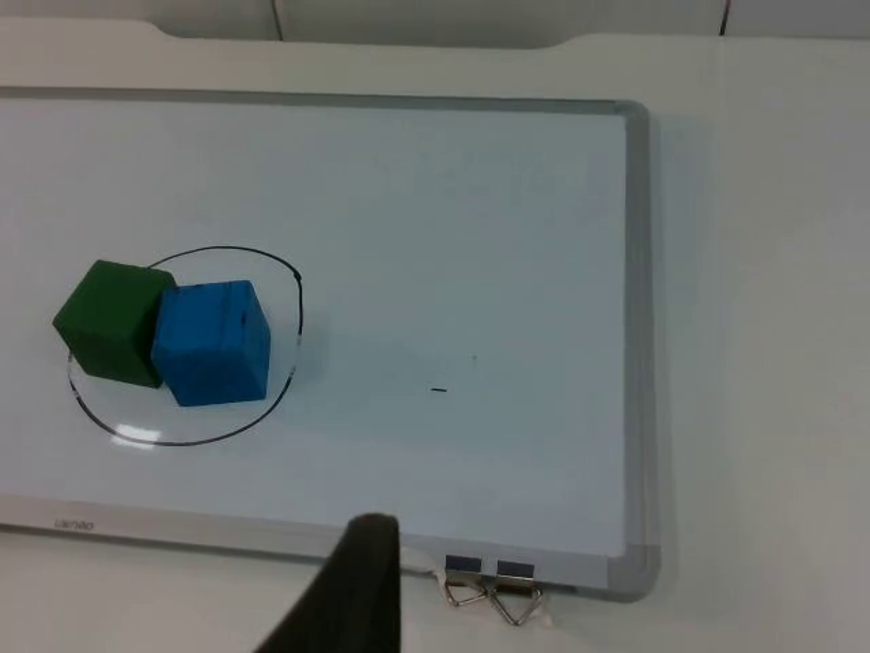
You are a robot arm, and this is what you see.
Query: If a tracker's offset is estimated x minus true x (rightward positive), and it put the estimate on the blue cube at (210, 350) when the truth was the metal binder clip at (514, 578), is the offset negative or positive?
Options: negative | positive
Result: negative
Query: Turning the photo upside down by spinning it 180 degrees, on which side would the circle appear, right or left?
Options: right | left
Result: right
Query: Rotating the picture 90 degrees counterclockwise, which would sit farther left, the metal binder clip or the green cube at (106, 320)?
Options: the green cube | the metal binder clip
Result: the green cube
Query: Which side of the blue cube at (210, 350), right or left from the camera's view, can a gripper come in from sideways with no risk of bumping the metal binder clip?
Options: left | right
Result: left
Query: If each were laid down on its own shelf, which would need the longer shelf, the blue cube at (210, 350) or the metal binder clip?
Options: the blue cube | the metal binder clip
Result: the blue cube
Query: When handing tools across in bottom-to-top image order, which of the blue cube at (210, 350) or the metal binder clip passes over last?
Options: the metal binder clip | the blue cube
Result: the blue cube
